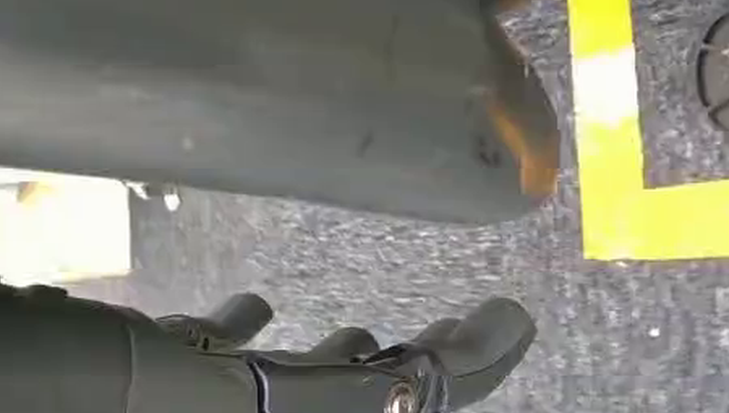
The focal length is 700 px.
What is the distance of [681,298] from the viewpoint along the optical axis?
713 mm

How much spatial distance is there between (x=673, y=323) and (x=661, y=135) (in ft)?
0.632

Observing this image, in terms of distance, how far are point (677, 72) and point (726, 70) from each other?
53mm

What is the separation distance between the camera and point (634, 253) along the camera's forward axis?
74.9 cm

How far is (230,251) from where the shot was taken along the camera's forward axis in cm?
128.7

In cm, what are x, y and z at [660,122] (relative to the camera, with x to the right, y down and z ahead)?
(30.5, -8.7, 73.8)

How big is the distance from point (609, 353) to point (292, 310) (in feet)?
1.805

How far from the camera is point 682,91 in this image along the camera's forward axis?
28.43 inches

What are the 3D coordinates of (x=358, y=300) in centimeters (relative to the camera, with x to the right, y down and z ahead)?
(-1.0, 14.1, 104.5)

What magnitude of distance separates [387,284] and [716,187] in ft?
1.500

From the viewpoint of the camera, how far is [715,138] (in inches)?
27.48

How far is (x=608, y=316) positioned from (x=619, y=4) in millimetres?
340

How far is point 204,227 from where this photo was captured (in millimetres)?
1357

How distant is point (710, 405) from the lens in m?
0.687

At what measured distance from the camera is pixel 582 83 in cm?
80.1

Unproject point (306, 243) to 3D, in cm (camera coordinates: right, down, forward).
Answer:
(-9.5, 6.1, 113.6)

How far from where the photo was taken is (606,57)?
0.781 meters
